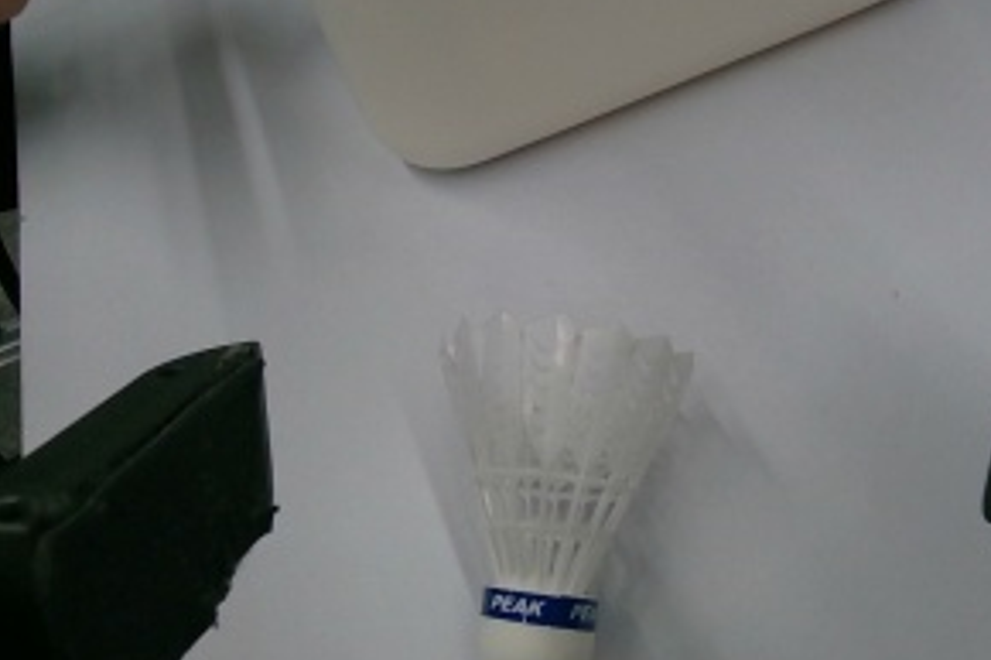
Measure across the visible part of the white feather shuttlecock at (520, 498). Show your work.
True size ≈ 6.7 cm
Opposite edges: (480, 616), (581, 325)
Apparent size = √((581 − 480)² + (616 − 325)²) = 308 px
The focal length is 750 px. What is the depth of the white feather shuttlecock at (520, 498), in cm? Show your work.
Depth = focal length × true size / apparent size = 750 × 6.7 / 308 = 16.3 cm
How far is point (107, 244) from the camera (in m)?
0.285
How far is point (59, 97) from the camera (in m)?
0.350
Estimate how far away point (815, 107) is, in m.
0.270
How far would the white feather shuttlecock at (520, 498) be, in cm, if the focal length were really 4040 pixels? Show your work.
Depth = focal length × true size / apparent size = 4040 × 6.7 / 308 = 87.9 cm
